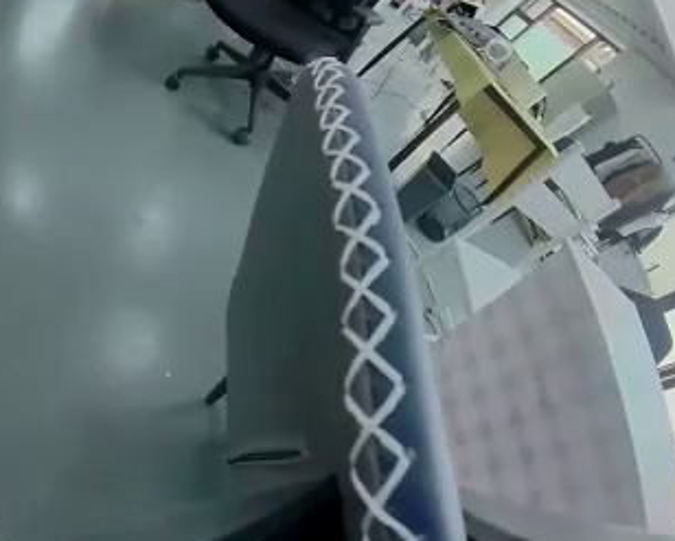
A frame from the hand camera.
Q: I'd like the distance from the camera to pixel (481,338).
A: Around 64 cm
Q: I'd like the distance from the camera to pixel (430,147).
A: Around 250 cm
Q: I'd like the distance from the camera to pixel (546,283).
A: Around 55 cm
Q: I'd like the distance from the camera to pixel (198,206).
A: Around 106 cm
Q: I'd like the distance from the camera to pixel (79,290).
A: Around 74 cm
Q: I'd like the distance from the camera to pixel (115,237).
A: Around 86 cm
